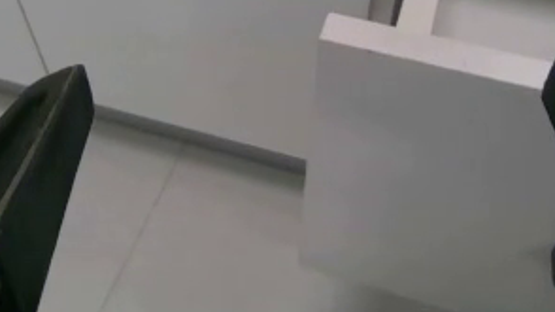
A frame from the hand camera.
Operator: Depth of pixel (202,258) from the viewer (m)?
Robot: 0.768
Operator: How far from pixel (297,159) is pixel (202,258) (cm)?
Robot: 17.1
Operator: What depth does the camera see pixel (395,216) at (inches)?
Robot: 13.3
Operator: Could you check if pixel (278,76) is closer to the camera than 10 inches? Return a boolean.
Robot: False
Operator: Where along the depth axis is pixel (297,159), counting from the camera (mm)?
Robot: 802
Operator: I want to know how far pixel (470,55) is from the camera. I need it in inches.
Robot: 10.0
